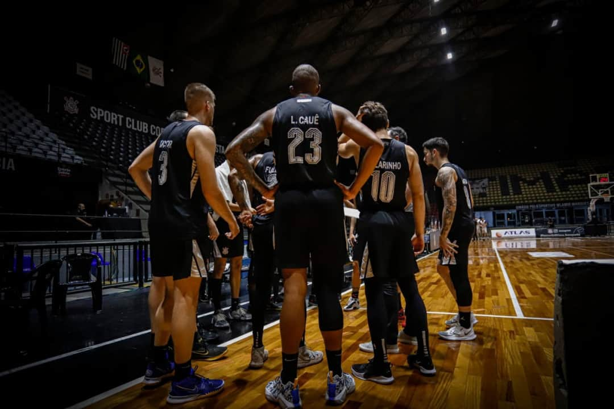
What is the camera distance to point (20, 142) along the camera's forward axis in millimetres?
9812

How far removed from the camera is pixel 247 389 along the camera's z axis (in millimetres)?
1944

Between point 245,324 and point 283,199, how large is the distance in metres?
2.22

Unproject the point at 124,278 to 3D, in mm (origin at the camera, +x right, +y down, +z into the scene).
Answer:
(-3461, 1394, 6176)

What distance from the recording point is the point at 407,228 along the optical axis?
218cm

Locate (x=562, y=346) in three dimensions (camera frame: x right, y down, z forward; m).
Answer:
(0.81, 0.45, 1.03)

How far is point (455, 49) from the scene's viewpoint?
728 inches

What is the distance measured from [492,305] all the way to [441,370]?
2.34m

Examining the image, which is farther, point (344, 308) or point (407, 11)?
point (407, 11)

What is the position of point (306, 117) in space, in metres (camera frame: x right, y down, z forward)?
(0.00, -0.47, 1.76)

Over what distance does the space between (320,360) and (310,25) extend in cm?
1333

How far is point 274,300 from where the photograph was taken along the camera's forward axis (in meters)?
4.47

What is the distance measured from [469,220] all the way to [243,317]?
2.54 meters

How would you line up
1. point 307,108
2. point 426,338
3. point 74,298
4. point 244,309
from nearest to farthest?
point 307,108, point 426,338, point 244,309, point 74,298

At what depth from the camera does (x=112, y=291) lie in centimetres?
559

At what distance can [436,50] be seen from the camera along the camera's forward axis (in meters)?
18.1

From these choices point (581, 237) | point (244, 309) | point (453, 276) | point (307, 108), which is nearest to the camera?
point (307, 108)

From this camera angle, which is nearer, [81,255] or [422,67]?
[81,255]

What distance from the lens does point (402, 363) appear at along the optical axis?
2.31 m

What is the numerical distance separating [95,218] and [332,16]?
10815mm

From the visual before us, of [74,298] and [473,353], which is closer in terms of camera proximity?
[473,353]

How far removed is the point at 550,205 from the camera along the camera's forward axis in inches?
958

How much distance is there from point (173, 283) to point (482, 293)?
4.43 meters
